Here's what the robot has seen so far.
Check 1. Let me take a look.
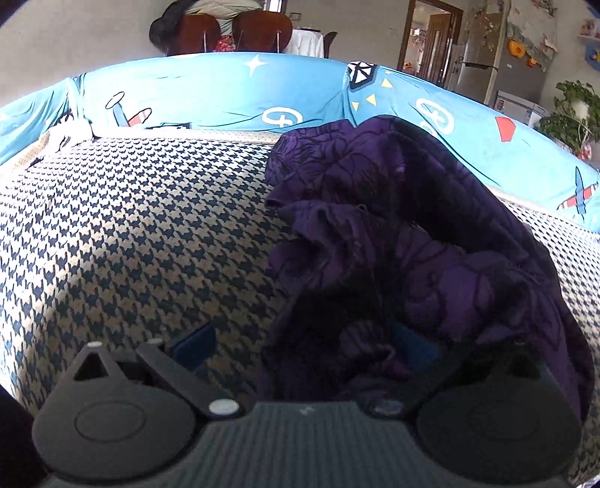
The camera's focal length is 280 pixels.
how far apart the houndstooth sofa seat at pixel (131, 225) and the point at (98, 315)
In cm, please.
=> 12.5cm
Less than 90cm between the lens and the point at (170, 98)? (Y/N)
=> Y
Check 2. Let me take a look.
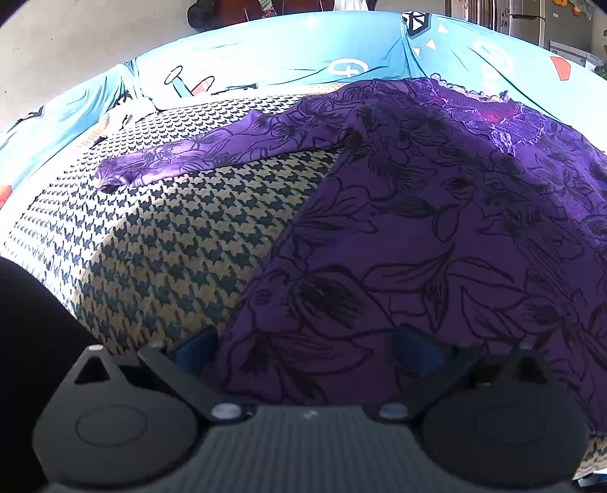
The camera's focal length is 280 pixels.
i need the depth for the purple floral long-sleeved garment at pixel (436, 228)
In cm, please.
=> 18.7cm
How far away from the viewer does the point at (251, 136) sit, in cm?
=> 33.9cm
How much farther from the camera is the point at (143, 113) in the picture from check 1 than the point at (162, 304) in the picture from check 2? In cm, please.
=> 30.3cm
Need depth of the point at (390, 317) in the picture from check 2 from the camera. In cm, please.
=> 14.8cm
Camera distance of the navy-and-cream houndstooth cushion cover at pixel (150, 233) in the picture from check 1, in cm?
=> 26.7cm
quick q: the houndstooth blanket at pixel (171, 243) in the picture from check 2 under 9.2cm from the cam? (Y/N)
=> N
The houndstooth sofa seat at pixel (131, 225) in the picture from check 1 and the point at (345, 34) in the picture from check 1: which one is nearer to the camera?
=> The houndstooth sofa seat at pixel (131, 225) in the picture from check 1
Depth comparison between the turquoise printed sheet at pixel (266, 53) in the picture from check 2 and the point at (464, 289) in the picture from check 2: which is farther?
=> The turquoise printed sheet at pixel (266, 53) in the picture from check 2
